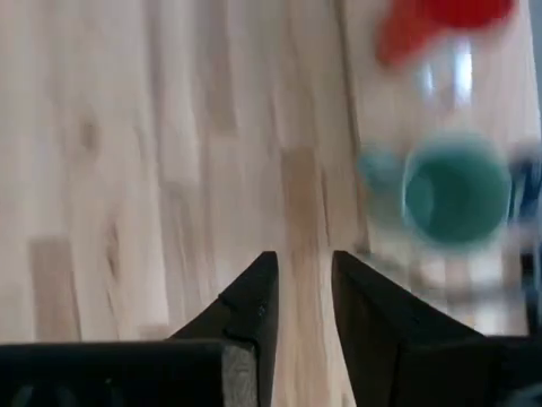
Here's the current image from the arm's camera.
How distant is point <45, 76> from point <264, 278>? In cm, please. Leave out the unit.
39.9
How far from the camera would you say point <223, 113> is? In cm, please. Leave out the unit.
39.5
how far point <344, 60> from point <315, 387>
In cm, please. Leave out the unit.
36.2
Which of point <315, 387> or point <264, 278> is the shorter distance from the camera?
point <264, 278>
